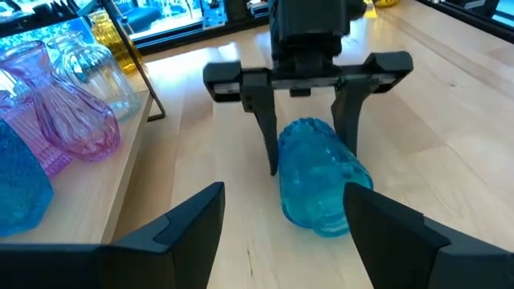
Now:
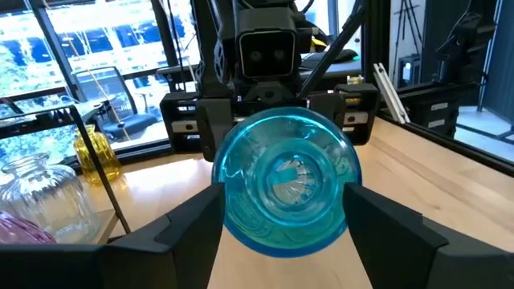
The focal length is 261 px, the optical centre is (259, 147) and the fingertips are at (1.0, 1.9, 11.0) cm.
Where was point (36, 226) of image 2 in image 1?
[93, 95]
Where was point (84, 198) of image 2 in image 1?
[124, 78]
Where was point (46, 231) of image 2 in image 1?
[102, 100]
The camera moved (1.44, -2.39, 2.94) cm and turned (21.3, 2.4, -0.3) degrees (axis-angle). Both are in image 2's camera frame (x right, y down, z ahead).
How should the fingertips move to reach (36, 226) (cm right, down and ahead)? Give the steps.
Match in image 1: (93, 95)
Lens distortion: small
Corrected for the turn = (93, 95) rotated by (-21.3, -2.4, 0.3) degrees = (78, 192)
Disparity in x = 78 - 36 = 42 px
Pixels from centre = 78 - 259 = -181 px
Depth = (focal length * move right - pixels from centre * move ahead) / disparity = (261 * 1.44 - (-181) * 2.94) / 42 = (375.84 - (-532.14)) / 42 = 907.98 / 42 = 21.6 cm
Right of the camera ≈ -18.7 cm
Down from the camera ≈ 6.7 cm
Offset = (right, down, depth) - fingertips = (-18.7, 6.7, 21.6) - (1.0, 1.9, 11.0) = (-19.7, 4.8, 10.6) cm
Between the fingers? no
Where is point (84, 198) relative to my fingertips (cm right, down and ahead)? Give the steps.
Match in image 1: (124, 78)
Lens distortion: small
Corrected for the turn = (124, 78) rotated by (-21.3, -2.4, 0.3) degrees = (114, 176)
Disparity in x = 114 - 84 = 30 px
Pixels from centre = 114 - 259 = -145 px
Depth = (focal length * move right - pixels from centre * move ahead) / disparity = (261 * 1.44 - (-145) * 2.94) / 30 = (375.84 - (-426.3)) / 30 = 802.14 / 30 = 26.7 cm
Right of the camera ≈ -18.1 cm
Down from the camera ≈ 5.3 cm
Offset = (right, down, depth) - fingertips = (-18.1, 5.3, 26.7) - (1.0, 1.9, 11.0) = (-19.1, 3.4, 15.7) cm
Between the fingers? no
